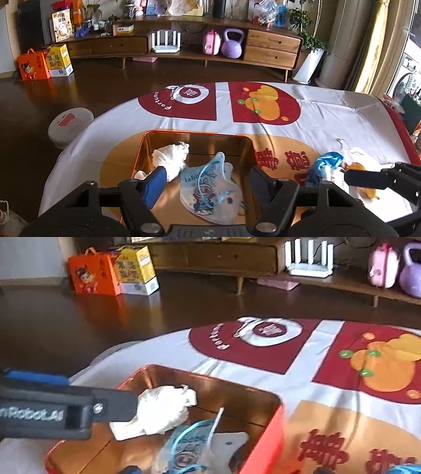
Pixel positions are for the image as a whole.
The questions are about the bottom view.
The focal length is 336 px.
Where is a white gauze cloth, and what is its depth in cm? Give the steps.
Pixel: (164, 409)
Opposite edges: (148, 389), (158, 434)
Size in pixels = √((158 − 148)² + (434 − 389)²) = 46 px
Real size ≈ 5.1 cm
Distance from the camera = focal length × real size / size in pixels = 336 × 5.1 / 46 = 37.3 cm
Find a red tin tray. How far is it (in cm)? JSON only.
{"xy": [259, 447], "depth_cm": 28.9}
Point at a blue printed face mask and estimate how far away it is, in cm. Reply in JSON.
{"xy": [191, 469], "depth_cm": 31.4}
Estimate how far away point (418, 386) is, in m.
0.420
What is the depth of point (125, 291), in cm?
218.1
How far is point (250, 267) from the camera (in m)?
1.801
